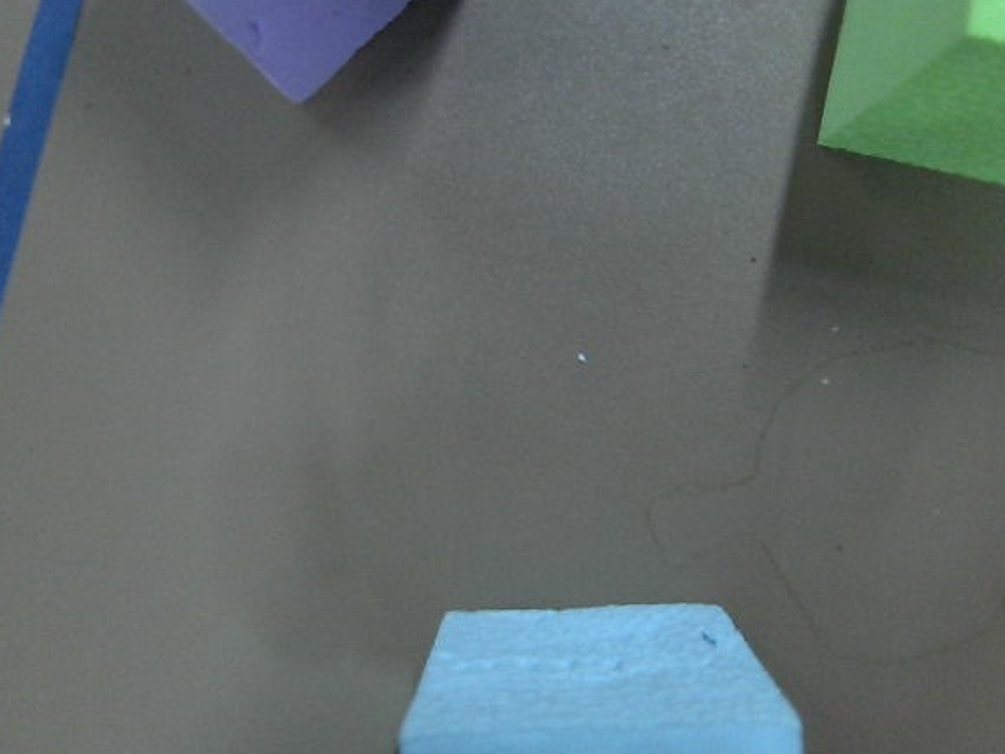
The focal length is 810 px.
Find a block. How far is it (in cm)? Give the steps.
Pixel: (655, 679)
Endpoints: (421, 679), (770, 679)
Apparent span = 770 - 421 = 349 px
Physical span ≈ 5.6 cm
Depth = focal length × physical span / apparent span = 810 × 5.6 / 349 = 13.0 cm
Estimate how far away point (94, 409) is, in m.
0.177
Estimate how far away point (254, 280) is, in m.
0.178
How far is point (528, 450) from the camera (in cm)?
17.5
